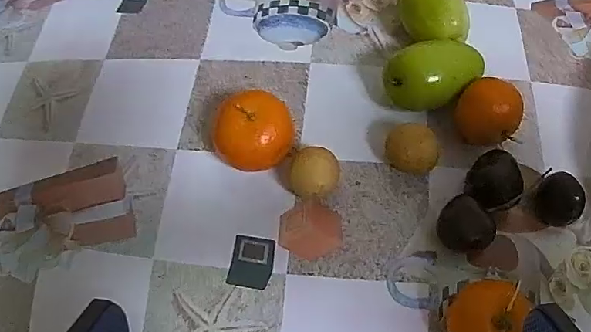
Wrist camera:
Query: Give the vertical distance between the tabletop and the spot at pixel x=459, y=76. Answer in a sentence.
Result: Relative to the tabletop, the height of the spot at pixel x=459, y=76 is 2.7 centimetres.
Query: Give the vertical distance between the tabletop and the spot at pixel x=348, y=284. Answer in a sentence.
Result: Measured up from the tabletop, the spot at pixel x=348, y=284 is at 0.0 centimetres.
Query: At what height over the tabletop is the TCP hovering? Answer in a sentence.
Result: The tool tip's height over the tabletop is 8.6 centimetres.
